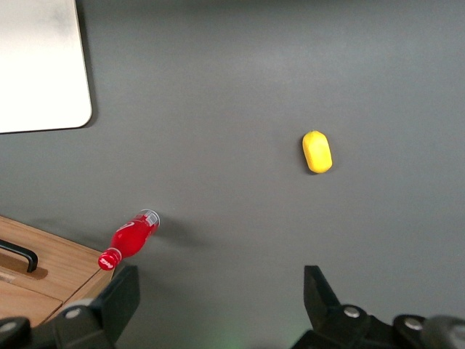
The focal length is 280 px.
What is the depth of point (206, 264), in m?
0.611
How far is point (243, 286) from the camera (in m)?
0.621
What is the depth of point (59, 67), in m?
0.531
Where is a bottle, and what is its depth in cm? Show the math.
Location: (129, 238)
Edges: (118, 229), (138, 250)
Span in the image = sqrt((138 - 118)**2 + (250 - 229)**2) = 29 px
True span ~ 5.0 cm
Depth = focal length * true span / span in the image = 280 * 5.0 / 29 = 48.3 cm
